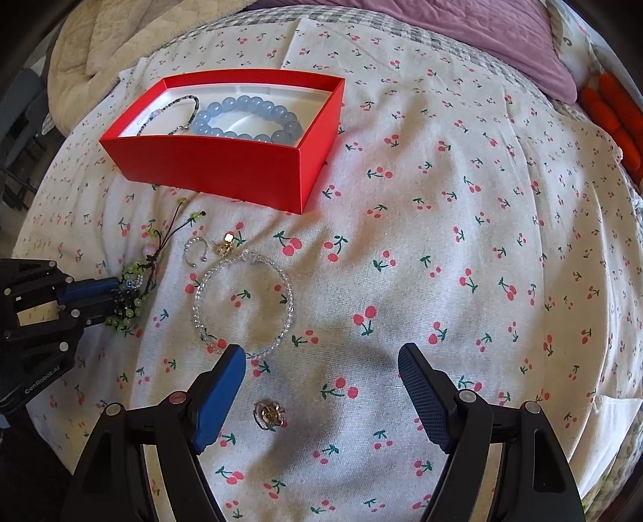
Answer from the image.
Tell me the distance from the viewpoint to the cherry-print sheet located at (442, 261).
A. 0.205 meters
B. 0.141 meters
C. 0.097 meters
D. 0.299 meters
B. 0.141 meters
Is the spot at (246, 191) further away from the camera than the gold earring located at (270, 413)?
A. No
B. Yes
B. Yes
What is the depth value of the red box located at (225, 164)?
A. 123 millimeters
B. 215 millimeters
A. 123 millimeters
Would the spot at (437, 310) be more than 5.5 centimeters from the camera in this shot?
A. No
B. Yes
B. Yes
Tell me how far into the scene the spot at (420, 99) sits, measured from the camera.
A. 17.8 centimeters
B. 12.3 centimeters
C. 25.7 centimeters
A. 17.8 centimeters
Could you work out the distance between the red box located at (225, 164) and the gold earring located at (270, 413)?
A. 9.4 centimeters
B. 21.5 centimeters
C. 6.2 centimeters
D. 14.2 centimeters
D. 14.2 centimeters
